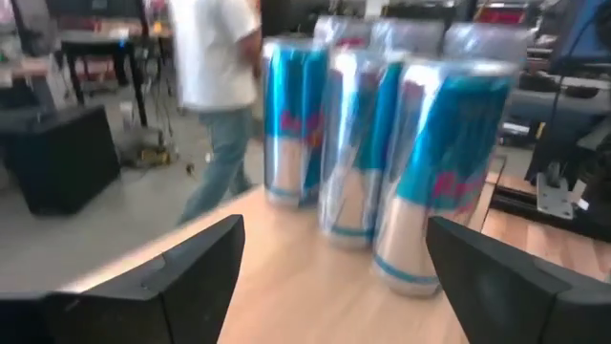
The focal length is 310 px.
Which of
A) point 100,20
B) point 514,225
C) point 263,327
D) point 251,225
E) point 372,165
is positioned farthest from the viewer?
point 100,20

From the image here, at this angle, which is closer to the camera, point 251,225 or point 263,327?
point 263,327

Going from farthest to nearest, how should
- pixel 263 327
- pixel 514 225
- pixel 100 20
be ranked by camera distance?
pixel 100 20, pixel 514 225, pixel 263 327

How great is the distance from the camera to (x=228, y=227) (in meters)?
0.093

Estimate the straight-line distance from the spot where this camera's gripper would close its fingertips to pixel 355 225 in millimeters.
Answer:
111

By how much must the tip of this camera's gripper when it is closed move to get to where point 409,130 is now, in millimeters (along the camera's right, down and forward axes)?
(48, -45, 67)

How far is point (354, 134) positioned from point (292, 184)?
0.089 meters

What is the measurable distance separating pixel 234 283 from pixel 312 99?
167 millimetres

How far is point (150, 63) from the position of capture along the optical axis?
9.797 feet

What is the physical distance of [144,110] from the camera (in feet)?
9.996

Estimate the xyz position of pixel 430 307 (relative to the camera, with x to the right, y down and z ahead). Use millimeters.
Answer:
(74, 80, 186)

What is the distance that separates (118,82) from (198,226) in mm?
4689

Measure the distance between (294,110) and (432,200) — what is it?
0.118 meters

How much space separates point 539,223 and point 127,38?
3.086 m

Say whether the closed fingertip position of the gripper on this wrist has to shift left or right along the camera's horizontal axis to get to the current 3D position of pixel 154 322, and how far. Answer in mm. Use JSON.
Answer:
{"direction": "left", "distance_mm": 38}

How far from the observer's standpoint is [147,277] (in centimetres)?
6.3

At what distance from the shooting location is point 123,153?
265.2 cm

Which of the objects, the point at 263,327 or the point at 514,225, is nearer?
the point at 263,327

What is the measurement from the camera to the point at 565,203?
556 mm

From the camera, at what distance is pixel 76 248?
1.640 meters

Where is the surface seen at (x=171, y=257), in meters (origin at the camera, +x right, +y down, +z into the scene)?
(-0.032, 0.019, 0.073)

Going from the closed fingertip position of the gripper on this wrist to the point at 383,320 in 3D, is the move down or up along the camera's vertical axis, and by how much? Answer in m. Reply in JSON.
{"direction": "down", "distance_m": 0.064}

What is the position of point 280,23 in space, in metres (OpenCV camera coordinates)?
(-0.379, -2.052, 4.173)

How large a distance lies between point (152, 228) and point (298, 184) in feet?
6.034

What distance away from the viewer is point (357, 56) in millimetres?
184

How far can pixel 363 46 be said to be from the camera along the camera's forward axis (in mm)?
260

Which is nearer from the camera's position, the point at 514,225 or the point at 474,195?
the point at 474,195
